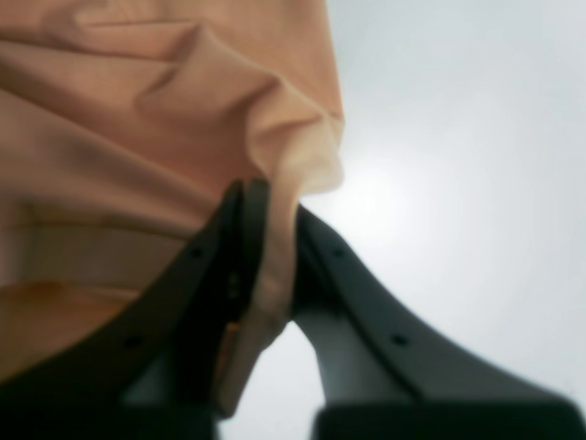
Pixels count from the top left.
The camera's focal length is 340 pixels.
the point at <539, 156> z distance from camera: 0.223 m.
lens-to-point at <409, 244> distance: 0.223 m.
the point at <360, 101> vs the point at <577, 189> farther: The point at <577, 189>.
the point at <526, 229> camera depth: 0.237 m.
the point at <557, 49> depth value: 0.206 m.
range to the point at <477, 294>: 0.245 m.
